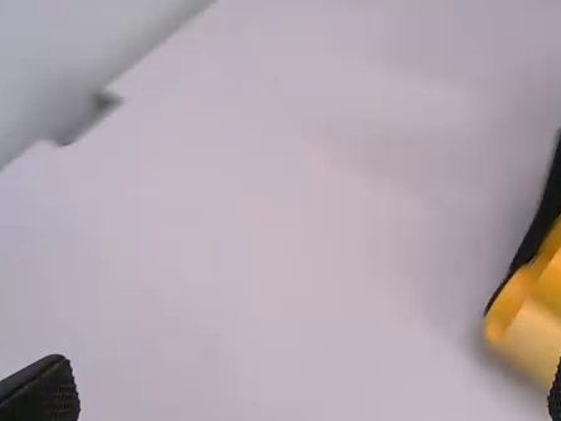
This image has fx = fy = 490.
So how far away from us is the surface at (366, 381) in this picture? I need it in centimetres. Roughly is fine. 25 cm.
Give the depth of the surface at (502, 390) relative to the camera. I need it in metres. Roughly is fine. 0.24 m.
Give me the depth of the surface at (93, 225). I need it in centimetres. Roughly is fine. 35 cm.
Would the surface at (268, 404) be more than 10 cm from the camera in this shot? Yep.
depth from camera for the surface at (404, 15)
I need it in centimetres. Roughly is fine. 44 cm.
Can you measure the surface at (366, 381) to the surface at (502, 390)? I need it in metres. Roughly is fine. 0.07 m.
